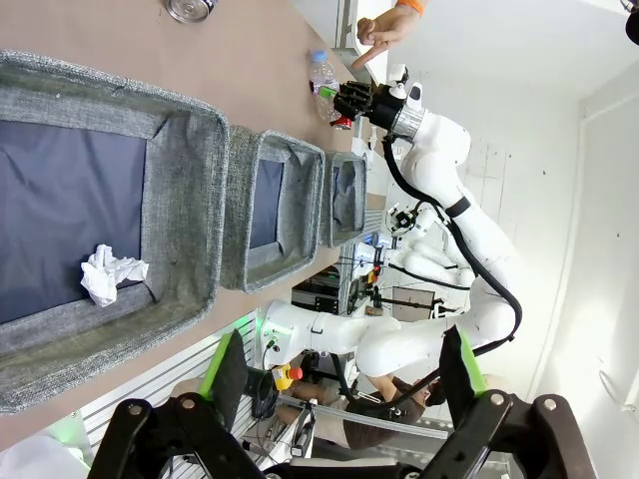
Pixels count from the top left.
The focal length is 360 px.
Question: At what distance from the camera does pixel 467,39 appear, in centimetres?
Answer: Roughly 241.1 cm.

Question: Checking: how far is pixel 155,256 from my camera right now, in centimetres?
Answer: Roughly 38.3 cm.

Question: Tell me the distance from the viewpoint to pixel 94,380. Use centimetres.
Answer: Roughly 31.3 cm.

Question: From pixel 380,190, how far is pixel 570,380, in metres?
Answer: Roughly 2.290 m.

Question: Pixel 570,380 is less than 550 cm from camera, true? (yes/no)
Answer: Yes.

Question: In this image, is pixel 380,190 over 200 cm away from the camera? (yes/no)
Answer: Yes.

